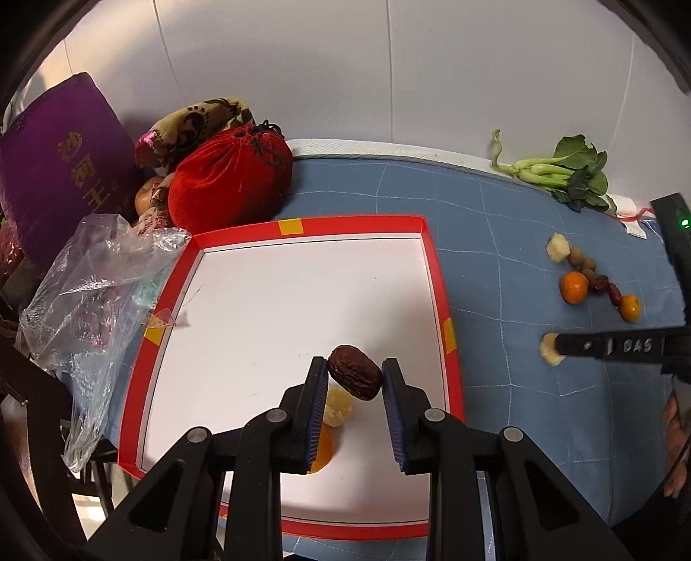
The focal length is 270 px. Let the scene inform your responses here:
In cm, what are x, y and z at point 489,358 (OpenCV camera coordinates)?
(11.0, 5.0, 18.9)

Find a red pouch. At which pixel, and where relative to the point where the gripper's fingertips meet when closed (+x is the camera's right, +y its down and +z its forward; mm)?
(229, 179), offset (-129, -158, 110)

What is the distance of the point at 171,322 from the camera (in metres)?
0.21

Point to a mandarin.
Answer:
(322,449)

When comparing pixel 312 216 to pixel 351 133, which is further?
pixel 351 133

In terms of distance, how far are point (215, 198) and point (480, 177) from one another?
1.113 ft

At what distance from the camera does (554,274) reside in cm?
22.8

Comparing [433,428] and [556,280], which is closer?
[433,428]

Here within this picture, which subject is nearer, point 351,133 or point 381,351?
point 381,351

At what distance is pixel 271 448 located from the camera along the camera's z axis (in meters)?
0.06

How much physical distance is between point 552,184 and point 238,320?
445 mm

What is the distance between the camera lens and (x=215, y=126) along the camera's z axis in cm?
28.9

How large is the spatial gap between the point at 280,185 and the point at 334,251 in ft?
0.36

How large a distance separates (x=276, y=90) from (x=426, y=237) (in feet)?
1.10

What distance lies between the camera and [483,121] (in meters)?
0.29

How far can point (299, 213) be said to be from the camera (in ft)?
0.96

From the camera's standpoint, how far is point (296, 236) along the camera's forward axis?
0.862 ft

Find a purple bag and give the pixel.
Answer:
[61, 173]

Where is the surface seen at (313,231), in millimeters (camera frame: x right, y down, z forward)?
(-38, -64, 259)

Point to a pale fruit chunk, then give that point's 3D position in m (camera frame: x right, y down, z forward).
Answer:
(338, 408), at (-0.008, 0.072, 0.158)

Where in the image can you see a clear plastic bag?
(91, 285)

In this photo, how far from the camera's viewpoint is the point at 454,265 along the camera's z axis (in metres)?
0.24

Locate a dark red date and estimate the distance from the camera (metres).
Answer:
(355, 379), 0.111 metres
